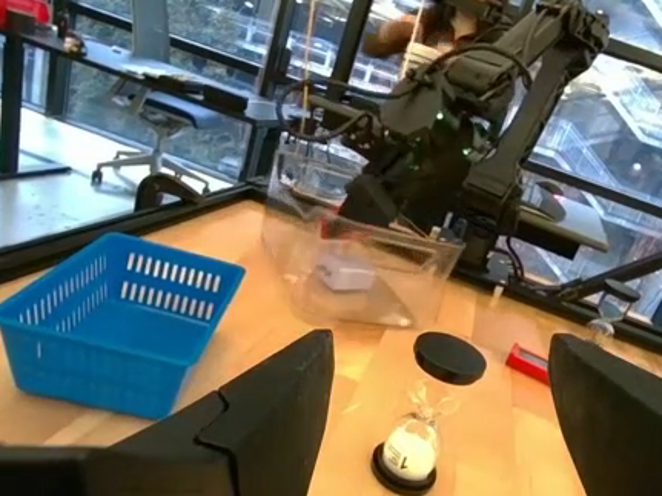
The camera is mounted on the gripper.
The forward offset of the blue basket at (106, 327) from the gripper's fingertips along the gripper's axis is 241 mm.
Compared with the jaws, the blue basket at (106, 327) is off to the left.
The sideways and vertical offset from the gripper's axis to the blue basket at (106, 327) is 230 mm to the left and 117 mm down.
